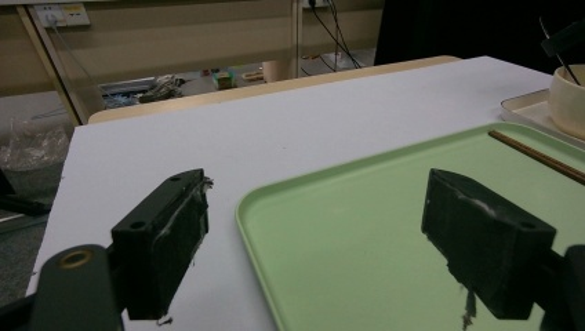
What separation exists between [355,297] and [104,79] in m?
1.70

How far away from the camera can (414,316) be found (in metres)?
0.20

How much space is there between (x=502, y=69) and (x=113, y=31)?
1.55 meters

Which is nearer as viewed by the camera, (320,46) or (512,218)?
(512,218)

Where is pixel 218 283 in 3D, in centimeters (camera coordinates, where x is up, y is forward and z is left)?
(-8.6, 21.8, 5.4)

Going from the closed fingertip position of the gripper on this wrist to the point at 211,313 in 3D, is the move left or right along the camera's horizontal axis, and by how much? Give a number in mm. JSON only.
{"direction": "left", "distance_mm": 64}

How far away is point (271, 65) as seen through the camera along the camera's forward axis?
2.11 m

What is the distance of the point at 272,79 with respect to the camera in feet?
7.20

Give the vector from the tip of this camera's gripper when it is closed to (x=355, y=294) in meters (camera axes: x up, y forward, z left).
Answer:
(-0.083, 0.096, -0.034)

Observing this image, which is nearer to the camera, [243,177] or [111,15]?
[243,177]

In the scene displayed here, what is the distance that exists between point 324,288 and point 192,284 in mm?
96

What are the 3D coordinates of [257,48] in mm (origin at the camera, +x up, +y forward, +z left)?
(663, 1693, 199)

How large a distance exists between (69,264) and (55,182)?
65.23 inches

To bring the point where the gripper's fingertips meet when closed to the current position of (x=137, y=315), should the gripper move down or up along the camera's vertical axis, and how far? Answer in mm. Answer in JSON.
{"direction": "down", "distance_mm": 28}

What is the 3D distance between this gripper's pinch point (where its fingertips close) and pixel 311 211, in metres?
0.16

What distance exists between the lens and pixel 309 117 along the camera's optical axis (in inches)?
16.58

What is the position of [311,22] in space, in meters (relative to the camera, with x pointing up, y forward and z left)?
(0.815, 1.698, -0.106)

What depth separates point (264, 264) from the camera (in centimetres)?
23.0

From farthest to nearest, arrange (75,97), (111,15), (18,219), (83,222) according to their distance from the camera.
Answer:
1. (75,97)
2. (111,15)
3. (18,219)
4. (83,222)

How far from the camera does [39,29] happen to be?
1.27 m

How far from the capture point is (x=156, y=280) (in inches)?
2.70

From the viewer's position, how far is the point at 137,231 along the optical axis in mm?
65

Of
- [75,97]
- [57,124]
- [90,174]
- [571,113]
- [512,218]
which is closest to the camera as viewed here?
[512,218]

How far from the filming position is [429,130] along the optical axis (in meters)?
0.40

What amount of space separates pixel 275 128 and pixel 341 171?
0.414 ft

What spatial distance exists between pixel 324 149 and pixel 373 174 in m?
0.07

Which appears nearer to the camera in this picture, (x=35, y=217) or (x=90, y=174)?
(x=90, y=174)
